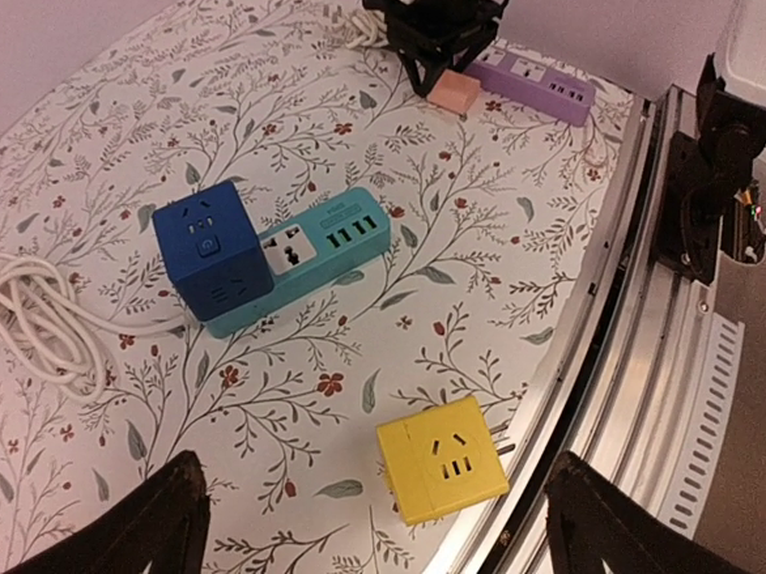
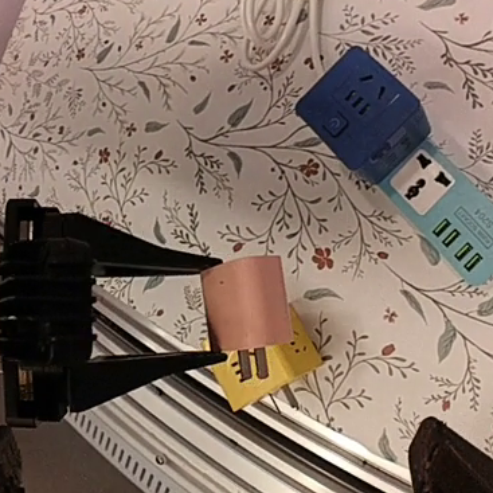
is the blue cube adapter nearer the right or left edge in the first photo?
Left
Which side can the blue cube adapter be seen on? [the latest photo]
Right
